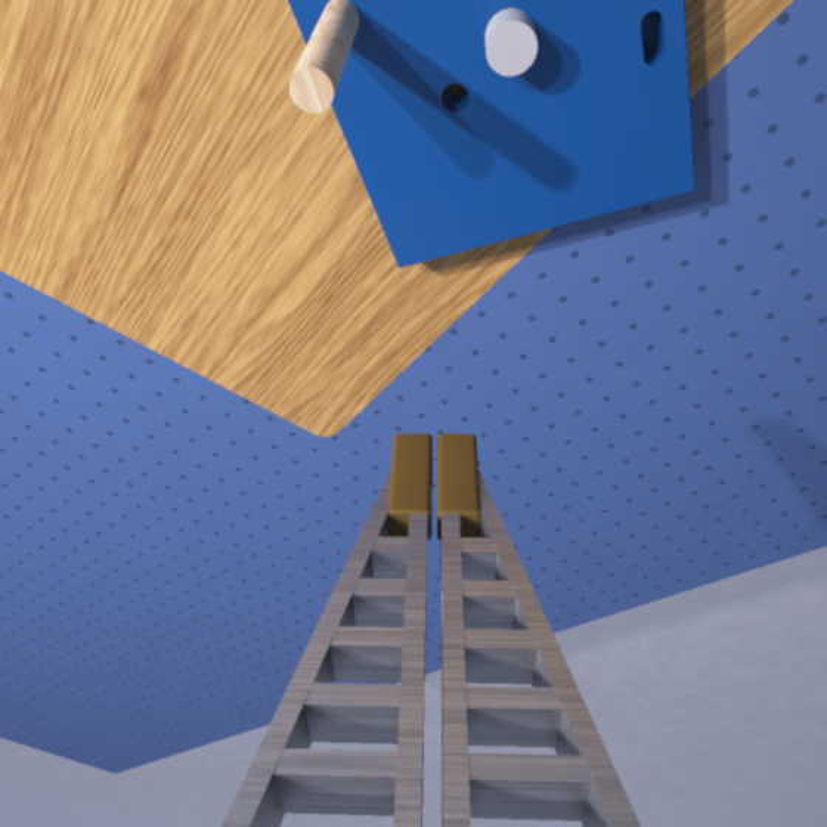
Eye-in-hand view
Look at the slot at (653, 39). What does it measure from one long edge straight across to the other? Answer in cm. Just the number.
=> 0.8
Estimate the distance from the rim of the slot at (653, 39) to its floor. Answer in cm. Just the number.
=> 1.2
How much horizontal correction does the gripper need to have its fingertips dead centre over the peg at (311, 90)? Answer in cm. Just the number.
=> 4.8
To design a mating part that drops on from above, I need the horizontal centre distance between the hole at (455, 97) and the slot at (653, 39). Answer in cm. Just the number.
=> 7.2
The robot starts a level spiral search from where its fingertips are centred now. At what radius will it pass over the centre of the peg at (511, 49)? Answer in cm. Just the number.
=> 3.1
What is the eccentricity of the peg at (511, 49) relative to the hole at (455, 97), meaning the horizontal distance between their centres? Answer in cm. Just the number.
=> 2.9
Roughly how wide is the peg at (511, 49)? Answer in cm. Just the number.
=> 1.7
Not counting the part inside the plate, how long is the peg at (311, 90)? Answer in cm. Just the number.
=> 6.6
